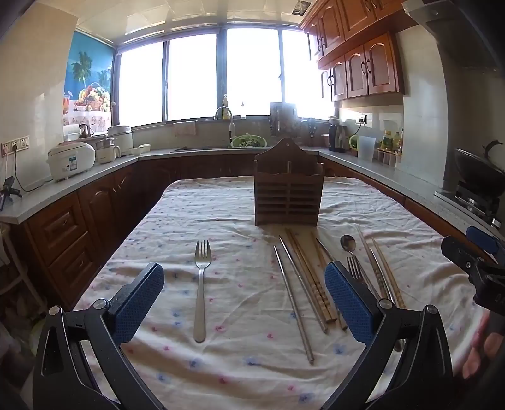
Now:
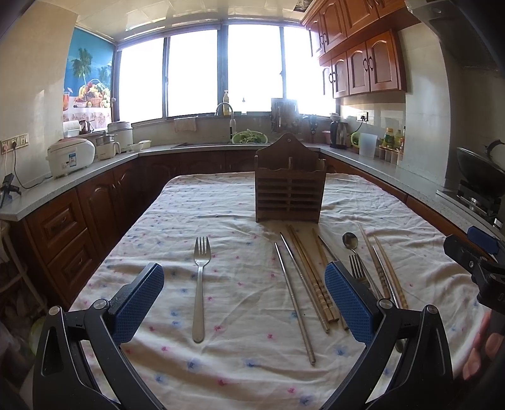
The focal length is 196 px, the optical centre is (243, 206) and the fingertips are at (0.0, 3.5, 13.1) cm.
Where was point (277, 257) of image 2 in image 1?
[276, 260]
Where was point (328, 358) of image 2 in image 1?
[327, 356]
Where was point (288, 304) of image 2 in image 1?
[287, 305]
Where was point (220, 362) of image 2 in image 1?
[221, 361]
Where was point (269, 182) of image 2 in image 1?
[268, 186]
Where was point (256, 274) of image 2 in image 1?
[256, 276]
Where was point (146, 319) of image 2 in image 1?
[148, 319]
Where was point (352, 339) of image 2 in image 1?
[351, 339]
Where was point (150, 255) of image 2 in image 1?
[151, 258]
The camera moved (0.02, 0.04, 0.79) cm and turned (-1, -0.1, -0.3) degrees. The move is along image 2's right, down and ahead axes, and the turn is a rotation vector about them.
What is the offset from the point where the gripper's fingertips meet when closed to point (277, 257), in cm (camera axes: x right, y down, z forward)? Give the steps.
Same point in image 1: (276, 260)
Lens distortion: small
With the camera's turn undone = (276, 260) rotated by (1, 0.1, 0.3) degrees = (276, 257)
Disparity in x = 276 − 277 = -1 px, too small to triangulate
Depth by eye ≈ 30.3 cm
Right of the camera ≈ 5.5 cm
Down from the camera ≈ 8.1 cm
Offset = (right, down, depth) − fingertips = (5.5, 8.1, 30.3) − (0.0, 3.5, 13.1) = (5.5, 4.6, 17.2) cm
Would the fingertips close on that exact spot? no
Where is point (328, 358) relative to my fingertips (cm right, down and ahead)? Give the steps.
Same point in image 1: (327, 356)
Lens distortion: too large to triangulate
Depth by eye ≈ 13.9 cm
Right of the camera ≈ 8.7 cm
Down from the camera ≈ 15.4 cm
Offset = (right, down, depth) − fingertips = (8.7, 15.4, 13.9) − (0.0, 3.5, 13.1) = (8.7, 11.9, 0.8) cm
Would the fingertips close on that exact spot? no
